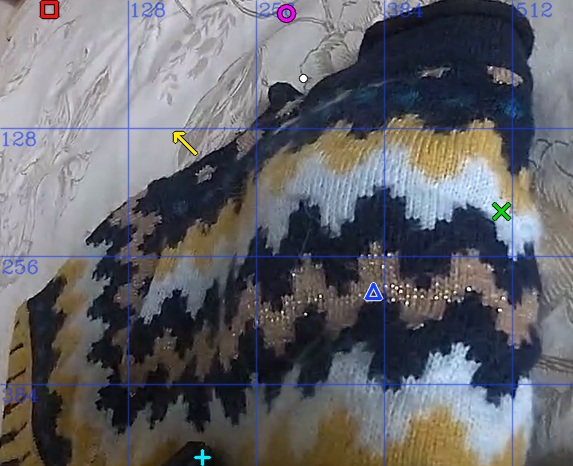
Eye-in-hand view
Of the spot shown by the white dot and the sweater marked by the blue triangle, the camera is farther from the spot shown by the white dot.
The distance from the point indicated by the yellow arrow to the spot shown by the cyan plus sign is 175 mm.
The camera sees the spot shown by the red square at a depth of 608 mm.
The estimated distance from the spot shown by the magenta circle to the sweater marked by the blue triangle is 170 mm.
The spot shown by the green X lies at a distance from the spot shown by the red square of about 642 mm.
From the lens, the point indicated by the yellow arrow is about 261 mm away.
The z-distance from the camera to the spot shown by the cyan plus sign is 115 mm.
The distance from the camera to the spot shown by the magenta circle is 241 mm.
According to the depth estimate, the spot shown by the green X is 109 mm from the camera.
